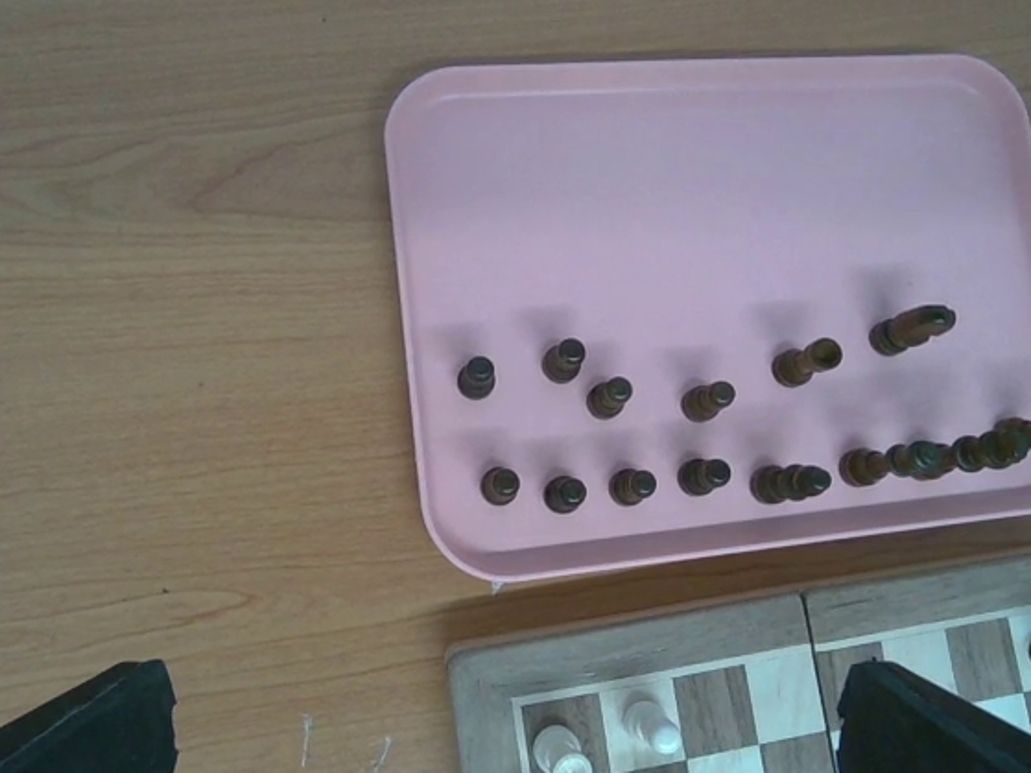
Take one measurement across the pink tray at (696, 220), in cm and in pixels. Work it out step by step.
True size ≈ 22.1 cm
Opposite edges: (715, 62), (764, 547)
Size in pixels = √((764 - 715)² + (547 - 62)²) = 487 px
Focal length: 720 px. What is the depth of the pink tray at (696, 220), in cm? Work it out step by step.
Depth = focal length × true size / size in pixels = 720 × 22.1 / 487 = 32.7 cm
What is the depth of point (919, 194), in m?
0.34
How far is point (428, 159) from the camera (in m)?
0.31
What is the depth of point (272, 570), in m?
0.28
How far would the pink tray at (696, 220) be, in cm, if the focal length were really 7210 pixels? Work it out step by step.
Depth = focal length × true size / size in pixels = 7210 × 22.1 / 487 = 327.2 cm
